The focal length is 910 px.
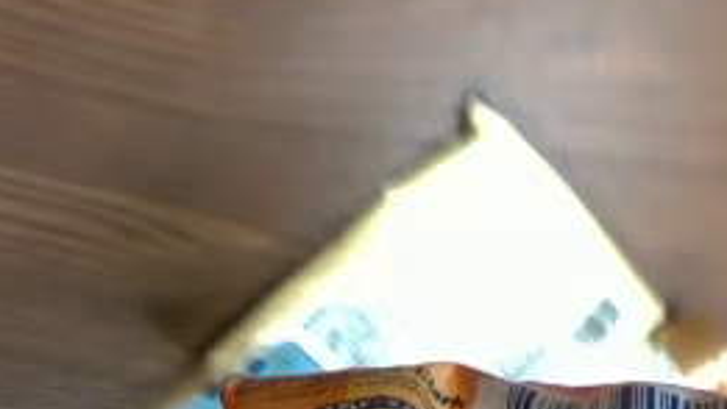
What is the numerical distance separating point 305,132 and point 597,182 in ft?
0.448

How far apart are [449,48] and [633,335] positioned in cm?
15.4

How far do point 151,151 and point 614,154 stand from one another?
0.205m

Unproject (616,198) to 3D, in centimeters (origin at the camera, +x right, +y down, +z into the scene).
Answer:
(12.1, -0.3, 42.2)

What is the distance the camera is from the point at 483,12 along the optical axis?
412mm

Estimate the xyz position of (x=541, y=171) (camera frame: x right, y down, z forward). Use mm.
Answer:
(79, -15, 394)

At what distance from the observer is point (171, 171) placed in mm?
411

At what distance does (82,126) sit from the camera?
1.340ft

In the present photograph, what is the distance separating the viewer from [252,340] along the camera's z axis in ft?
1.268

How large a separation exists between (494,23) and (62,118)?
18.6 centimetres

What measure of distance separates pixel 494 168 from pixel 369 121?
6.1cm

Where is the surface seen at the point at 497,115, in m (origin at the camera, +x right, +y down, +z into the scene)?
(0.062, -0.041, 0.416)

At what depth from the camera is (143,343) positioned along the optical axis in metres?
0.417

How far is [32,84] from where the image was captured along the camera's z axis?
406mm

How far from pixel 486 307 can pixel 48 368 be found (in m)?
0.183

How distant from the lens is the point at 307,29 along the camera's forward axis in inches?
16.11

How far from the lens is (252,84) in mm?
410

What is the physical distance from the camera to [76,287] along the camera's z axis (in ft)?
1.359
